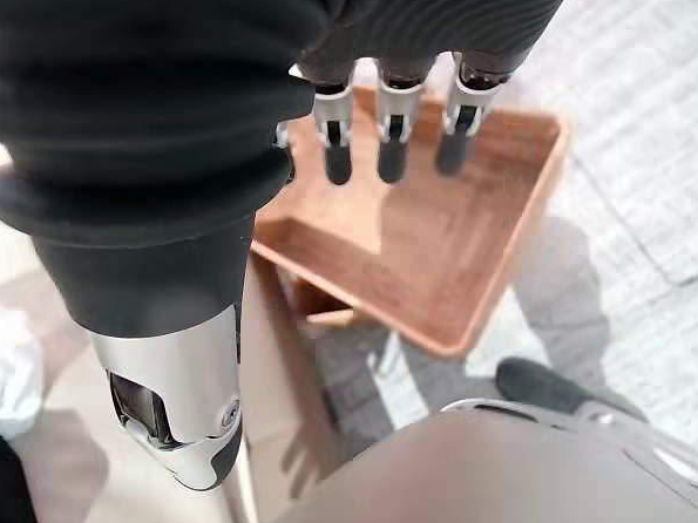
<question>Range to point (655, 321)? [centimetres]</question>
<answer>52.3</answer>
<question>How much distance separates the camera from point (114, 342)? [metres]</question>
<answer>0.067</answer>
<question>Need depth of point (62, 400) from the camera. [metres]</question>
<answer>0.356</answer>
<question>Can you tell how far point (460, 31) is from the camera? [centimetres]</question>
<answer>9.8</answer>
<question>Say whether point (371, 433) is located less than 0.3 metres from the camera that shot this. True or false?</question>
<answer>False</answer>
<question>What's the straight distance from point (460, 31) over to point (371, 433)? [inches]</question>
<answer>24.5</answer>
